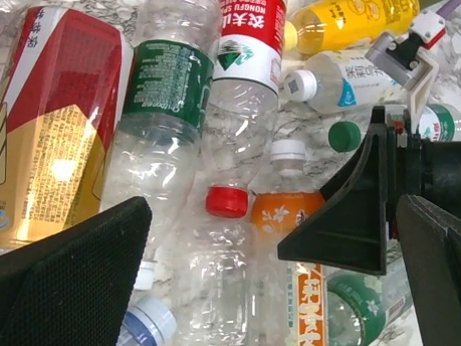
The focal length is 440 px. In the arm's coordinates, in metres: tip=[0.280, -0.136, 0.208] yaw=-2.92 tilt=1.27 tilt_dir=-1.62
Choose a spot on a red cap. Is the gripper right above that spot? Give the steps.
Red cap: pixel (225, 197)
Going straight down, the gripper lands at: (85, 244)
Offset right in the picture: about 0.082 m
Offset up in the picture: about 0.036 m
Picture right, in the arm's axes = (cos(yaw), sin(yaw)) = (cos(-2.92), sin(-2.92)) = (-0.976, -0.220)
Picture up, in the arm's axes = (-sin(yaw), cos(yaw)) = (0.220, -0.976)
Move = offset right * picture right + offset up * picture up = 0.082 * (-0.976, -0.220) + 0.036 * (0.220, -0.976) = (-0.072, -0.053) m
Target = tip + move = (0.280, -0.136) + (-0.072, -0.053) = (0.208, -0.189) m
Length of the move = sqrt((-0.072)^2 + (-0.053)^2) = 0.089 m
Lined up (within 0.02 m)? 0.089 >= 0.02, so no
